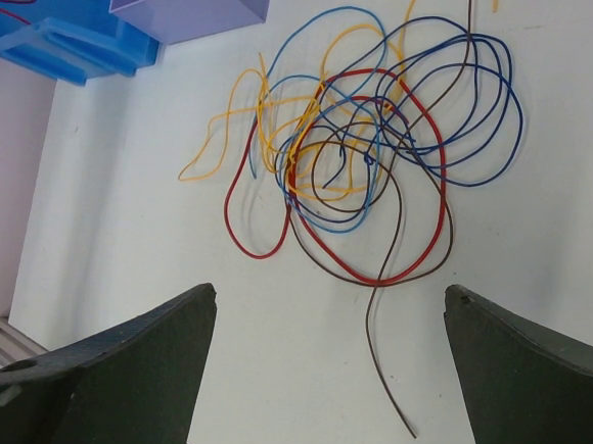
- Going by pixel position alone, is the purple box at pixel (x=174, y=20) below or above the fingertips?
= above
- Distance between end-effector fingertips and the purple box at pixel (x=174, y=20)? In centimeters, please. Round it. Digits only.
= 42
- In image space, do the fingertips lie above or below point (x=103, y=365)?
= above
